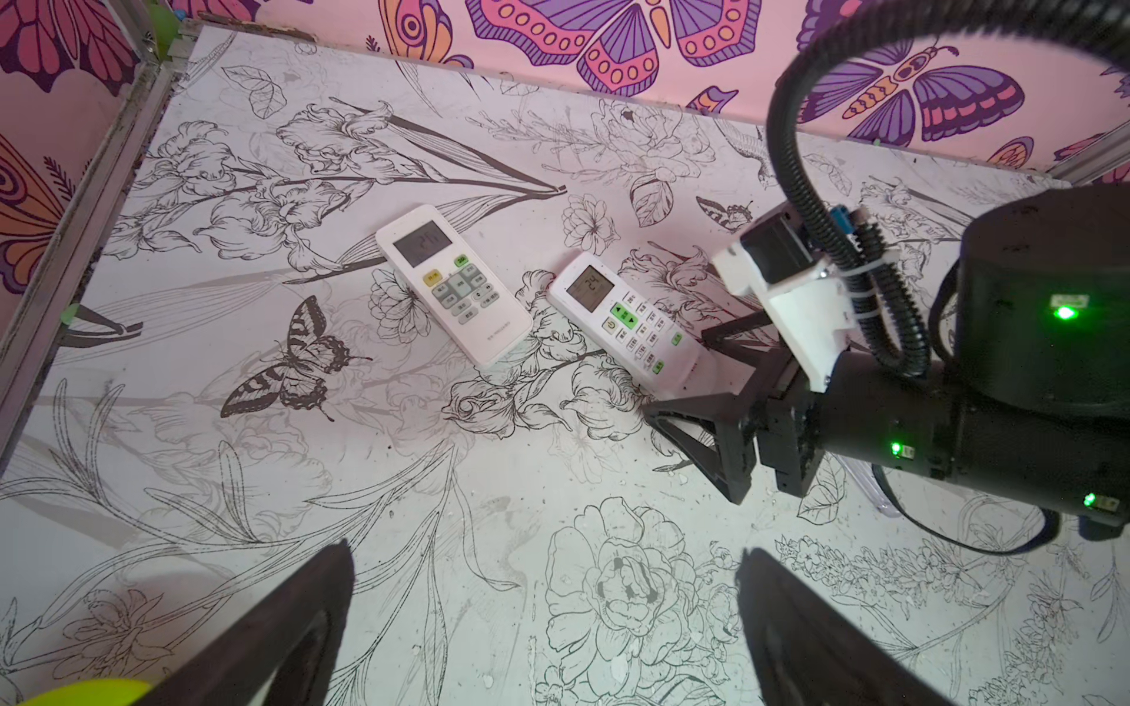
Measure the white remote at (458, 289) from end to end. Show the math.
Real size ≈ 13.1 cm
Opposite edges: (398, 219), (510, 349)
Size in the image = sqrt((510 - 398)^2 + (349 - 219)^2) = 172 px
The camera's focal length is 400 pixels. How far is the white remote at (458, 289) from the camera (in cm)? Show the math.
Distance = focal length * real size / size in the image = 400 * 13.1 / 172 = 30.5 cm
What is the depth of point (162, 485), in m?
0.23
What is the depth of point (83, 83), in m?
0.33
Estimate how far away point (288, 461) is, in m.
0.25
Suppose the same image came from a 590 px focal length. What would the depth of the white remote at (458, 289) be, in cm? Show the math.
Distance = focal length * real size / size in the image = 590 * 13.1 / 172 = 44.9 cm
